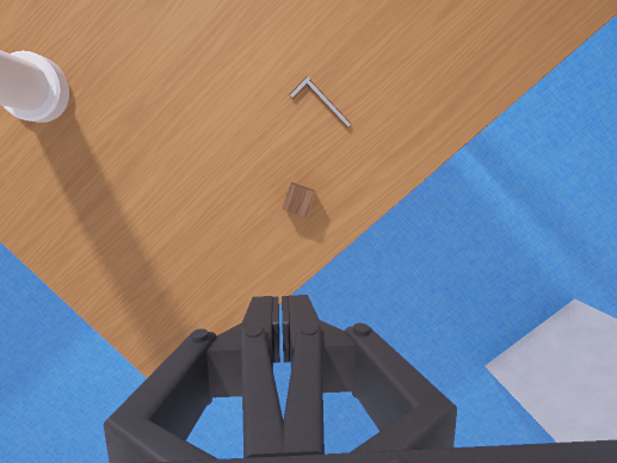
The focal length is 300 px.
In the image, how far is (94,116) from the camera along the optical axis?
39.1cm

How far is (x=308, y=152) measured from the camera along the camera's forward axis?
42.1cm

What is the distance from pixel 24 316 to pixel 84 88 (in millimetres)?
1645

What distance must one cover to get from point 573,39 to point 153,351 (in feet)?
2.463

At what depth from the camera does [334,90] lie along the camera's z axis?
1.325 ft

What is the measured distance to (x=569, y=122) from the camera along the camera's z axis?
136.4 centimetres

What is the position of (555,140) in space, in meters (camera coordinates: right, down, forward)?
(1.066, -0.411, 1.378)

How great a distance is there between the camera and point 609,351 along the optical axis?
1303mm

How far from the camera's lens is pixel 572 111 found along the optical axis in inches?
53.33

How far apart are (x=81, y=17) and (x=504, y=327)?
1.882m

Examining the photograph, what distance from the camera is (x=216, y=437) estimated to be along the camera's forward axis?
162.8 centimetres

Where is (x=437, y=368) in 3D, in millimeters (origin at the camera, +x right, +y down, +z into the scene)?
(622, 666, 1601)

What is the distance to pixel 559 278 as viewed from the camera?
5.011ft
